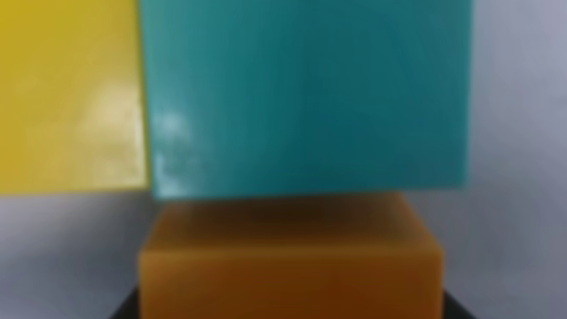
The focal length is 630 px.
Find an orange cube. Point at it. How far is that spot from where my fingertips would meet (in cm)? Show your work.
Where the fingertips would meet: at (268, 302), depth ≈ 12.0 cm
Orange cube: at (289, 294), depth ≈ 8.5 cm
Ahead = object depth - fingertip depth = 8.5 - 12.0 = -3.5 cm
Right of the fingertips ≈ 0.2 cm
Down from the fingertips ≈ -1.0 cm
Distance = sqrt(ahead^2 + right^2 + down^2) = sqrt((-3.5)^2 + 0.2^2 + (-1.0)^2) = 3.6 cm
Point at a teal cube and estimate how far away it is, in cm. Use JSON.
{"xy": [305, 40], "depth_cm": 7.4}
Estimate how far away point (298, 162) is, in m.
0.077
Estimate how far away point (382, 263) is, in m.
0.084
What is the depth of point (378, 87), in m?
0.077
